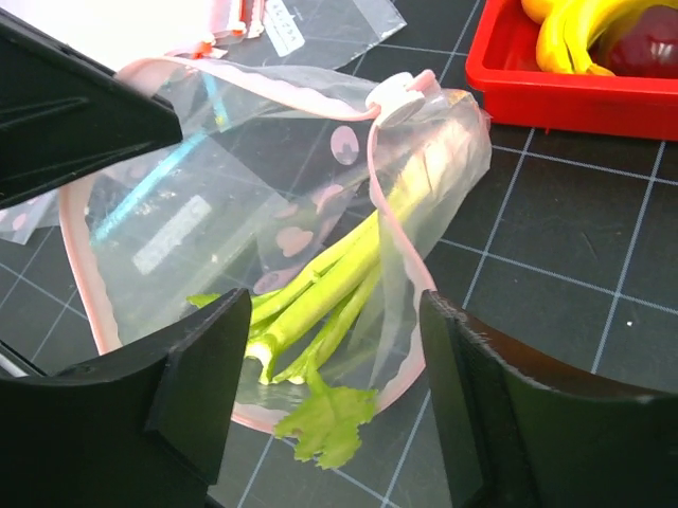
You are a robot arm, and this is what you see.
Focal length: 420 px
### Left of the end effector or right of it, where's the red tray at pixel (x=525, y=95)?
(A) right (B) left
(A) right

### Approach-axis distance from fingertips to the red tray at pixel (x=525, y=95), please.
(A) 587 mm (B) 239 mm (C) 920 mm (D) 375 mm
(B) 239 mm

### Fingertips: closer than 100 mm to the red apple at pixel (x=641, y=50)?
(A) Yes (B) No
(B) No

